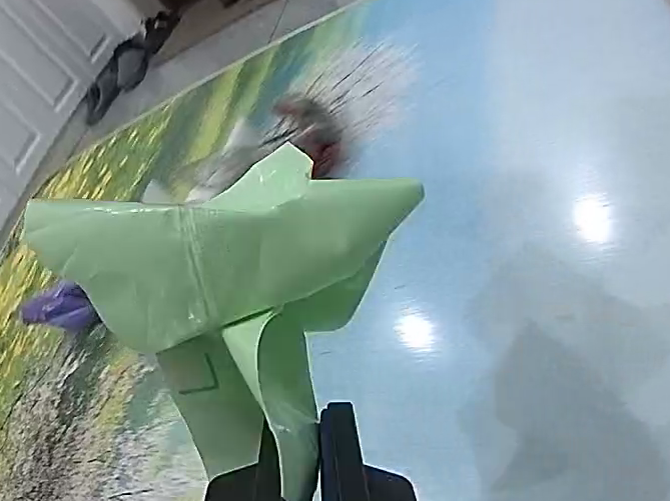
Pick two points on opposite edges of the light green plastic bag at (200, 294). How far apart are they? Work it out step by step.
Actual size ~ 6.0 cm
Edge pixels: (24, 232), (305, 332)
Size in the image = sqrt((305 - 24)**2 + (332 - 232)**2) = 298 px
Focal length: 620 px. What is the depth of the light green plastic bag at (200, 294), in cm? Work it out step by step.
Distance from the camera = focal length * actual size / size in the image = 620 * 6.0 / 298 = 12.5 cm
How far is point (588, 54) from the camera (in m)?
0.236
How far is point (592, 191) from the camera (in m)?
0.196
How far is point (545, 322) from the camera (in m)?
0.179
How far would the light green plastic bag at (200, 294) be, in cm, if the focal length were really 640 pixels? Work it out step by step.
Distance from the camera = focal length * actual size / size in the image = 640 * 6.0 / 298 = 12.9 cm
